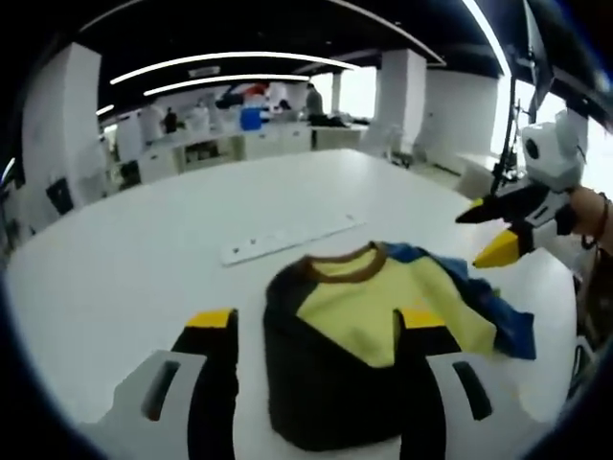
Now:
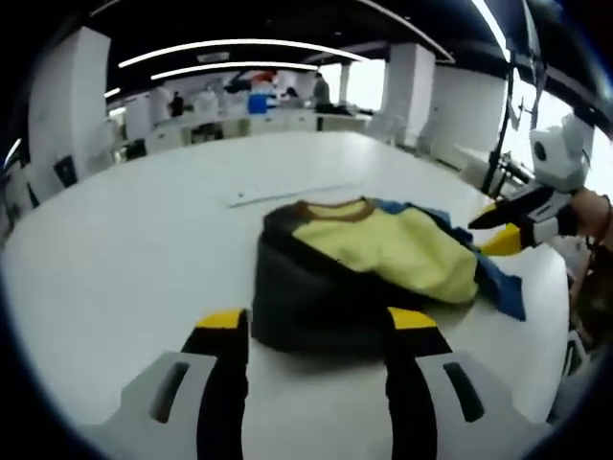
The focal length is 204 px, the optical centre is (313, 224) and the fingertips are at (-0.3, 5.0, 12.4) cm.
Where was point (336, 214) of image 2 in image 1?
[345, 271]
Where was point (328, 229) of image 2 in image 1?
[336, 296]
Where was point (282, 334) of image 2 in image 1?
[300, 438]
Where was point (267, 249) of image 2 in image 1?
[273, 337]
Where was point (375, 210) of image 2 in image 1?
[387, 260]
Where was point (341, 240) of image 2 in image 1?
[352, 312]
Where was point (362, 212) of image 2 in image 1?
[373, 265]
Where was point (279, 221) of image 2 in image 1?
[283, 294]
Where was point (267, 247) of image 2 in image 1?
[272, 334]
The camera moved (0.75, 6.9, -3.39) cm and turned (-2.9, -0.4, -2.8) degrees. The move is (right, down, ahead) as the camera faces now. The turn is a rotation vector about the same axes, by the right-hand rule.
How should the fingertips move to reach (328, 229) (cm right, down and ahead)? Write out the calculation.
Same point in image 1: (336, 296)
Lens distortion: small
Corrected for the turn = (336, 296) rotated by (2.9, 0.4, 2.8) degrees = (334, 286)
Disparity in y = 286 - 229 = 57 px
Pixels from centre = 286 - 224 = 62 px
Depth = (focal length * move down - pixels from centre * move ahead) / disparity = (204 * 6.9 - 62 * (-3.39)) / 57 = (1407.6 - (-210.18)) / 57 = 1617.78 / 57 = 28.4 cm
Right of the camera = (x - centre x) * depth / focal length = (328 - 313) * 28.4 / 204 = 2.1 cm
Down from the camera = (y - centre y) * depth / focal length = (229 - 224) * 28.4 / 204 = 0.7 cm
From the fingertips = (right, down, depth) - fingertips = (2.1, 0.7, 28.4) - (-0.3, 5.0, 12.4) = (2.4, -4.3, 16.0) cm
Between the fingers? no
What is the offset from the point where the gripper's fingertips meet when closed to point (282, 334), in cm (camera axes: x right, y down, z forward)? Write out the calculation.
Same point in image 1: (300, 438)
Lens distortion: too large to triangulate
Estimated depth ≈ 13.1 cm
Right of the camera ≈ -2.3 cm
Down from the camera ≈ 8.0 cm
From the fingertips = (right, down, depth) - fingertips = (-2.3, 8.0, 13.1) - (-0.3, 5.0, 12.4) = (-2.0, 3.0, 0.7) cm
Between the fingers? no
